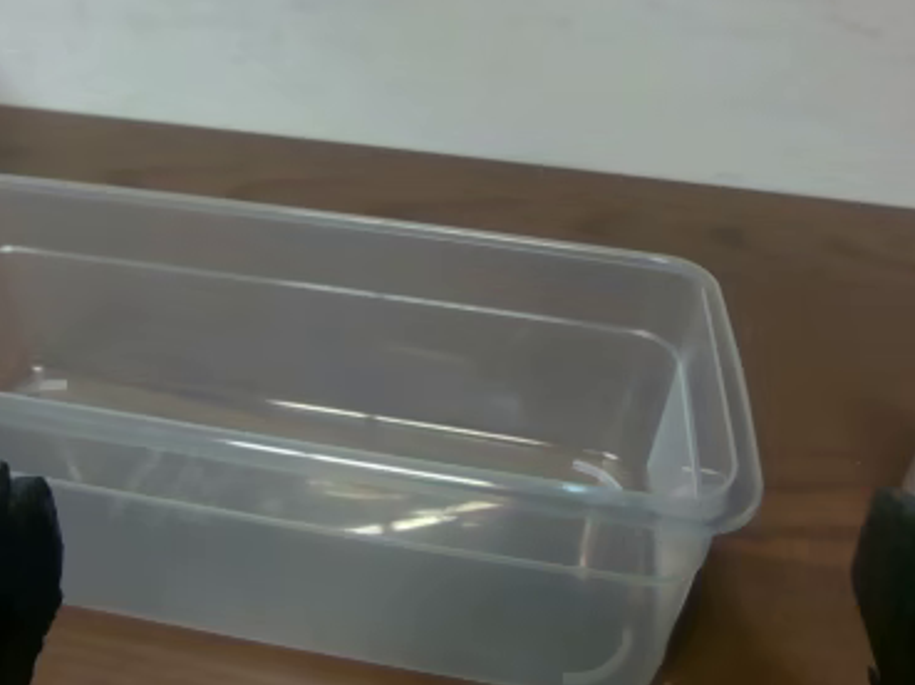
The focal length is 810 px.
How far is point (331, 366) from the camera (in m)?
0.348
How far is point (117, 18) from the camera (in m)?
0.621
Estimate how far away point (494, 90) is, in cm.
59.7
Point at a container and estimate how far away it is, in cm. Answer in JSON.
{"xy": [383, 433], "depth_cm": 35.5}
